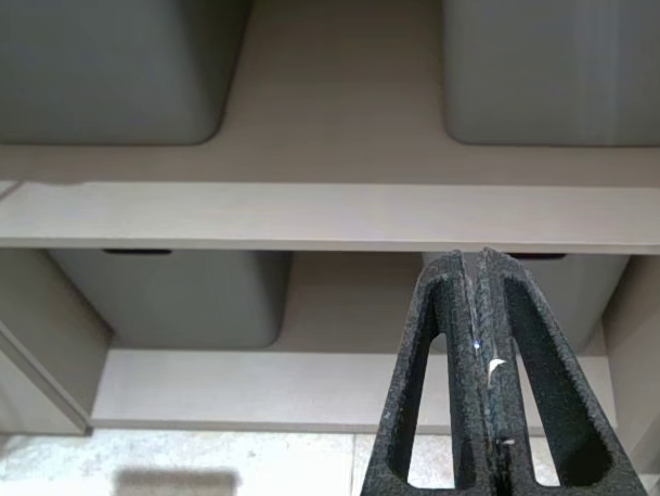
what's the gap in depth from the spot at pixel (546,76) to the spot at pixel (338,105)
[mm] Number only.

135

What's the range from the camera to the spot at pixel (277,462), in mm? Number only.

904

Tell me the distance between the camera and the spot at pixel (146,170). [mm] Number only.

650

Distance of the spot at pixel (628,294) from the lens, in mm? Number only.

791

